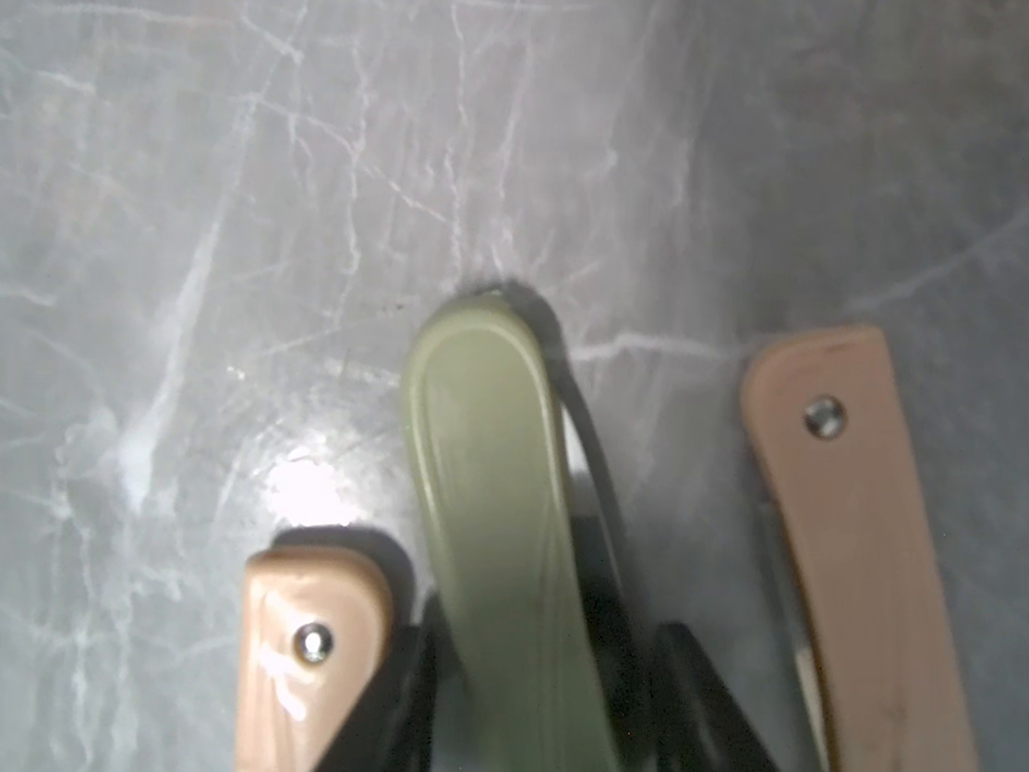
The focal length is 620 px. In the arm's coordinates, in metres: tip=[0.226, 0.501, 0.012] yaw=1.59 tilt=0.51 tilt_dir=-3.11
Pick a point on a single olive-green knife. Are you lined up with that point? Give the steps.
Single olive-green knife: pixel (502, 534)
Where the gripper would land: (526, 662)
Gap right in the picture ≈ -0.004 m
Gap up in the picture ≈ 0.021 m
Picture right, in the arm's axes = (cos(yaw), sin(yaw)) = (cos(1.59), sin(1.59)) = (-0.019, 1.000)
Picture up, in the arm's axes = (-sin(yaw), cos(yaw)) = (-1.000, -0.019)
Move = gap right × picture right + gap up × picture up = -0.004 × (-0.019, 1.000) + 0.021 × (-1.000, -0.019) = (-0.021, -0.004) m
New position = tip + move = (0.226, 0.501) + (-0.021, -0.004) = (0.205, 0.497) m
Distance to move = √((-0.021)² + (-0.004)²) = 0.021 m
Lined up (within 0.02 m)? 0.021 ≥ 0.02, so no
